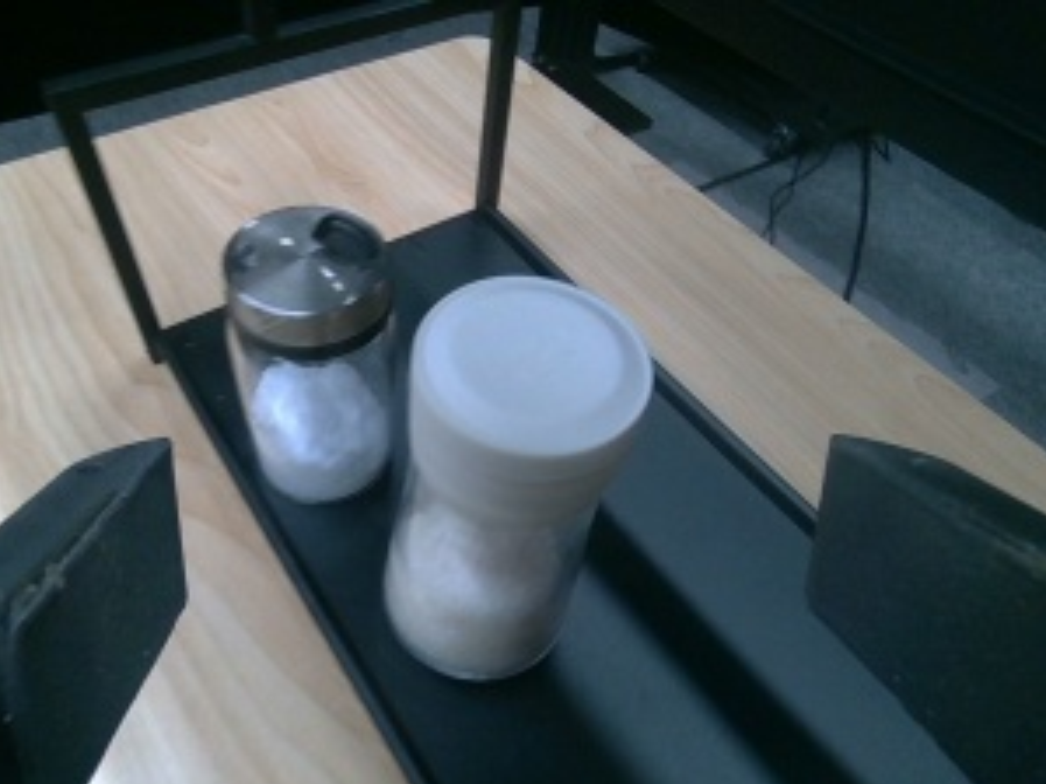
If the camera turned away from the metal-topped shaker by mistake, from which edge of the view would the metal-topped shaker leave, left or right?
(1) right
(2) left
(2) left
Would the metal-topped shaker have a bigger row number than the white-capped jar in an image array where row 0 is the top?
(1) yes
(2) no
(2) no
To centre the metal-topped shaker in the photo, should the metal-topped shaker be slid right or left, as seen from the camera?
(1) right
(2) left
(1) right
